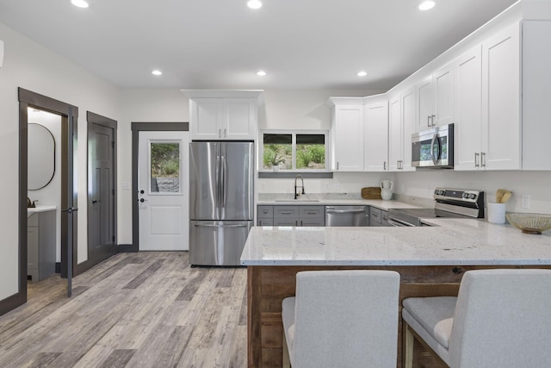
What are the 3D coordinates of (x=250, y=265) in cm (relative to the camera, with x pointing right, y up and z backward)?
(-11, -37, -150)

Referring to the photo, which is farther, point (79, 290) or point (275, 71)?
point (275, 71)

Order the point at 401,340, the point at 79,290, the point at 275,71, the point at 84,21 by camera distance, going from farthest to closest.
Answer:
the point at 275,71 > the point at 79,290 > the point at 84,21 > the point at 401,340

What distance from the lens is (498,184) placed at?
9.26 feet

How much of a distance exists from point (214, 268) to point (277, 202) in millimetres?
1211

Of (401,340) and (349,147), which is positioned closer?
(401,340)

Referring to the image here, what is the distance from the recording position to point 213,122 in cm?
446

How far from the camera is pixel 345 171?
4961 mm

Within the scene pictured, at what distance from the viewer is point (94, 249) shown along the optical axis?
14.5ft

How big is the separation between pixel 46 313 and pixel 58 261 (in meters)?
1.34

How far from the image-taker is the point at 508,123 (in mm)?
2199

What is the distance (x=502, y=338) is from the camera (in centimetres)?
118

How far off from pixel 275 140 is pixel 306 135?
49 centimetres

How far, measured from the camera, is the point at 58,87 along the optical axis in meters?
3.67

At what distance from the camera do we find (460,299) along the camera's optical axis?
1191mm

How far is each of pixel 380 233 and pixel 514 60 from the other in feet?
4.71

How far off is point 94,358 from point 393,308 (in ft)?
6.84

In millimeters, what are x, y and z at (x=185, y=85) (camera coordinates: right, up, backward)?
(-1345, 1468, -4871)

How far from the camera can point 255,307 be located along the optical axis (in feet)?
5.25

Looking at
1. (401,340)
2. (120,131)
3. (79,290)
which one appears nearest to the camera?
(401,340)

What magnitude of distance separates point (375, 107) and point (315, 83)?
915 mm

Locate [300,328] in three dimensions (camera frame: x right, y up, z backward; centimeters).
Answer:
(9, -53, -118)

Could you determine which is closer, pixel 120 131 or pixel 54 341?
pixel 54 341
